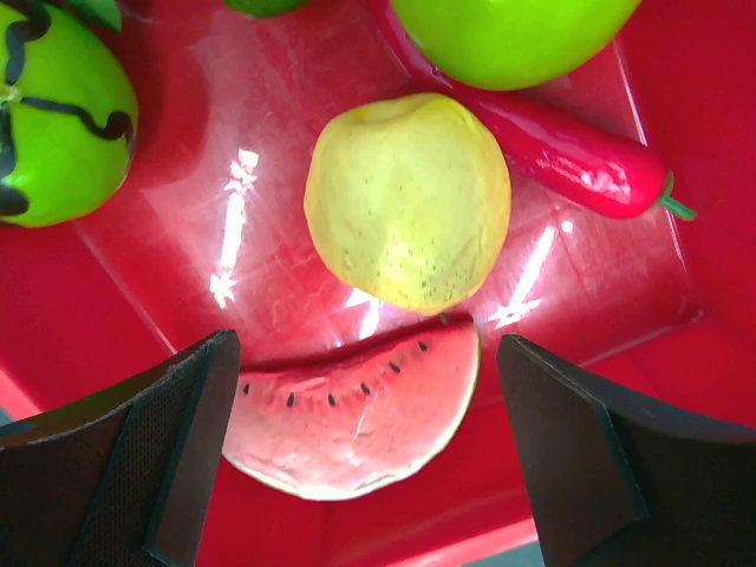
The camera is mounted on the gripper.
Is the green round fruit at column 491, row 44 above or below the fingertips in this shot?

above

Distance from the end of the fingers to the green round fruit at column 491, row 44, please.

9.7 centimeters

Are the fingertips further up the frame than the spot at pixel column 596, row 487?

yes

